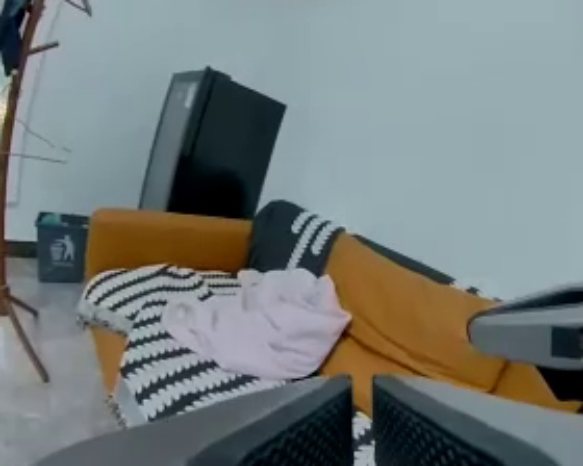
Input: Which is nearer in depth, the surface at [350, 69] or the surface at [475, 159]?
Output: Of the surface at [475, 159] and the surface at [350, 69], the one nearer the lens is the surface at [475, 159].
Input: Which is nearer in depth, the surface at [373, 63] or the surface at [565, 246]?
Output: Of the surface at [565, 246] and the surface at [373, 63], the one nearer the lens is the surface at [565, 246].
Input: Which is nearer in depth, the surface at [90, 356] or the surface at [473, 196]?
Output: Of the surface at [473, 196] and the surface at [90, 356], the one nearer the lens is the surface at [473, 196].
